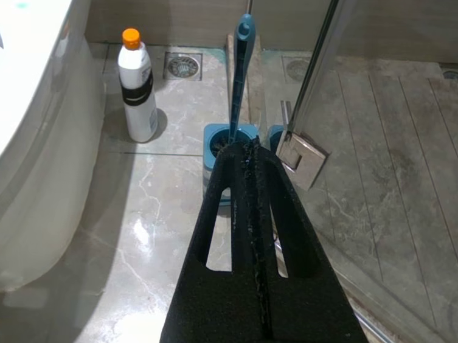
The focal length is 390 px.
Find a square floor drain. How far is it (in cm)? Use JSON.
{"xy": [183, 62], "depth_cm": 93.3}
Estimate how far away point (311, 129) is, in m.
0.462
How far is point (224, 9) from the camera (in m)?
0.877
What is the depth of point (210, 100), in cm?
88.6
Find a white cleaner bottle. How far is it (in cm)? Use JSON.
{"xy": [134, 62], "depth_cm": 66.2}
